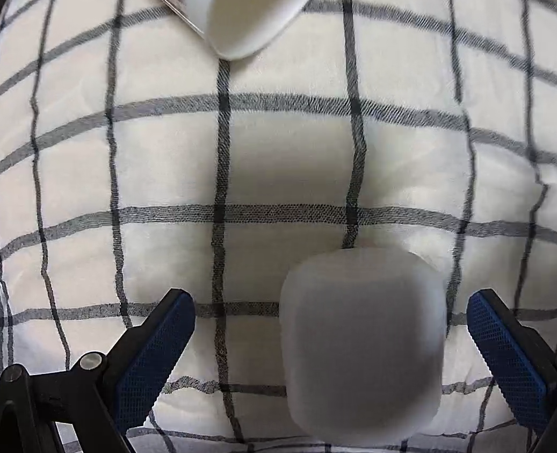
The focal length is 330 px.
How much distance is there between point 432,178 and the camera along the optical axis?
147mm

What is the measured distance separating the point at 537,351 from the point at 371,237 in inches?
3.90

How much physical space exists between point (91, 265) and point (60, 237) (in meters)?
0.026

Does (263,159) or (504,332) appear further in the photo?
(263,159)

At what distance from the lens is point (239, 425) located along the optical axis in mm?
184

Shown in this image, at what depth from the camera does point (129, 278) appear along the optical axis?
0.167 metres

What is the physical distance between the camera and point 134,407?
0.229 feet

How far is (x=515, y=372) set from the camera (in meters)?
0.064

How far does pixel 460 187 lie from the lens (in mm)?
146

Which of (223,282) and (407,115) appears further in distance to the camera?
(223,282)

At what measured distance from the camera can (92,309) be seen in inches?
6.85

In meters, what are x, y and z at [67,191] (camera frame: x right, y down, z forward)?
(-0.121, -0.017, 0.160)

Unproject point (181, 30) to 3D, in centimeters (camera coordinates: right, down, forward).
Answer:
(-5.2, -9.5, 14.0)

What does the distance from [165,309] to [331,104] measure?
0.112 metres

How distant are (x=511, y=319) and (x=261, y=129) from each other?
0.418ft

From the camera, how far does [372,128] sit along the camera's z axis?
145 mm

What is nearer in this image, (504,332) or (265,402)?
(504,332)

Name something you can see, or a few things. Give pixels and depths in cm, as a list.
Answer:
- checked cloth (281, 156): 15.0 cm
